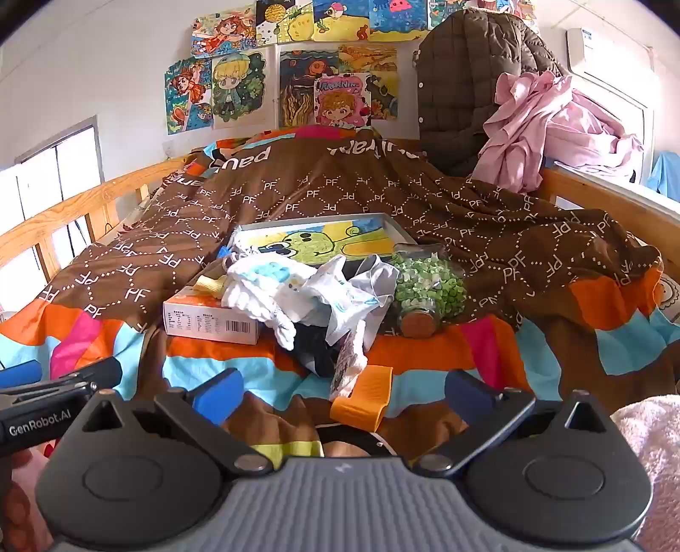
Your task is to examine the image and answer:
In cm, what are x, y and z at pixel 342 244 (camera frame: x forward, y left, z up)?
(65.6, 0.3, 10.7)

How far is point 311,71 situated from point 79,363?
1.355 meters

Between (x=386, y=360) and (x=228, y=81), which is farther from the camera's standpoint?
(x=228, y=81)

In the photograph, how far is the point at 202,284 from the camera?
369mm

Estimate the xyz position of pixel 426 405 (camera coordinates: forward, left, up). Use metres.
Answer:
(0.282, -0.079, -0.105)

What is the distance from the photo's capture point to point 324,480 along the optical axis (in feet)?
0.169

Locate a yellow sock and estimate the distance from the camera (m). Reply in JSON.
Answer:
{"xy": [211, 284], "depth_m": 0.371}

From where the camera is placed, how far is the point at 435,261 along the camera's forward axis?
1.530ft

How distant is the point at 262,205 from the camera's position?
2.545 ft

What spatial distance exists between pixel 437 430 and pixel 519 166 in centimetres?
61.9

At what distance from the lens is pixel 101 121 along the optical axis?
1.100 m

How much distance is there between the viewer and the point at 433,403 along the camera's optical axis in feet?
0.922

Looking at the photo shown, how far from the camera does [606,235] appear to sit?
14.15 inches

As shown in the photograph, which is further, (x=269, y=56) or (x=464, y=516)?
(x=269, y=56)

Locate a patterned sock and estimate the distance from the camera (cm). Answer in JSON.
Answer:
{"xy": [350, 361], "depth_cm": 29.4}

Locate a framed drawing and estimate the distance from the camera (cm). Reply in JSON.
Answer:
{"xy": [323, 242], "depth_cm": 66.5}

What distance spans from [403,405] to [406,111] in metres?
1.311

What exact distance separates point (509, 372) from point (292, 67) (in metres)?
1.394

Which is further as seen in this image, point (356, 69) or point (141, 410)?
point (356, 69)

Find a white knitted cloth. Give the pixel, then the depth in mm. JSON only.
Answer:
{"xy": [256, 292], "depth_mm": 359}

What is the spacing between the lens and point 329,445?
0.816ft
